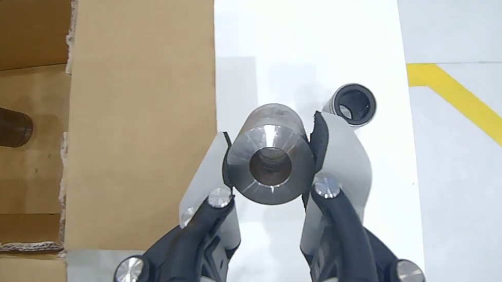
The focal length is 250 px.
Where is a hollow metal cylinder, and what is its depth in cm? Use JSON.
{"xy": [270, 156], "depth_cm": 10.8}
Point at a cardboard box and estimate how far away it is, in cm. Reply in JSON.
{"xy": [107, 56], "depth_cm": 18.8}
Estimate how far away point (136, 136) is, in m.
0.177
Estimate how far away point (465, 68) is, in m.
0.973
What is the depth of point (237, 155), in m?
0.103
